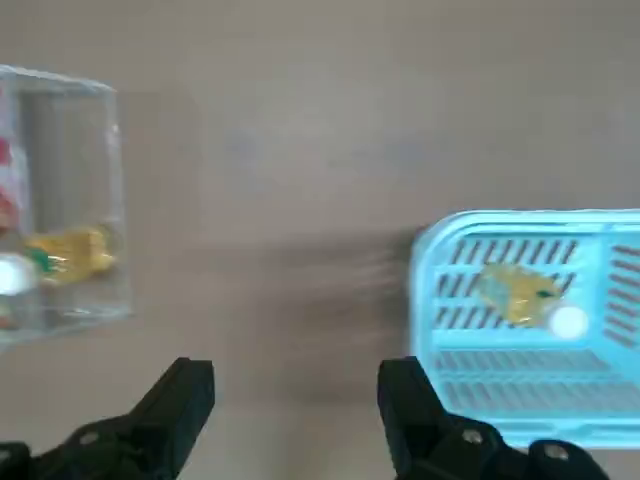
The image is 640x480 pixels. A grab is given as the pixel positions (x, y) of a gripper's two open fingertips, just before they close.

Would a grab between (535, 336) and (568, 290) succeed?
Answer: Yes

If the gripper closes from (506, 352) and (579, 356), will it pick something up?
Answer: No

